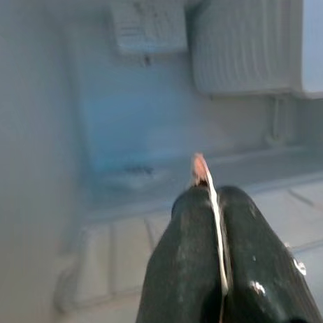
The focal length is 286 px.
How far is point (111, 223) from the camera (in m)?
0.269
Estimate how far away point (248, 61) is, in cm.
24.8
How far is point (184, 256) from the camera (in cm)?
6.1
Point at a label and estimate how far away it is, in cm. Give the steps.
Location: (147, 27)
Edges: (114, 29), (185, 24)
Apparent size = sqrt((185 - 114)**2 + (29 - 24)**2) = 71 px
Actual size ~ 7.8 cm
Depth = focal length * actual size / apparent size = 286 * 7.8 / 71 = 31.4 cm
